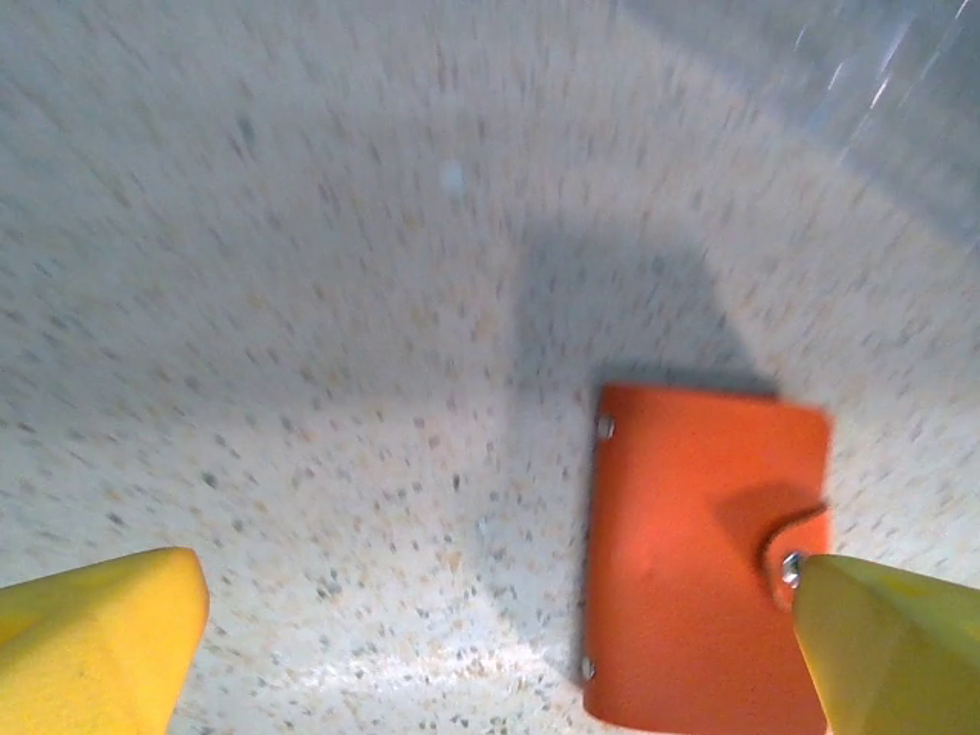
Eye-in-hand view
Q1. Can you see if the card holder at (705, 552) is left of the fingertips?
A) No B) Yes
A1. A

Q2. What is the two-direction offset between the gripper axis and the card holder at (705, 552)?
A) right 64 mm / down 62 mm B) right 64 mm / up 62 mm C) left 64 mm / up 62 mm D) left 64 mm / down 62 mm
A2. A

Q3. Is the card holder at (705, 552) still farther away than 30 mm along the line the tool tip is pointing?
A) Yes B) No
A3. A

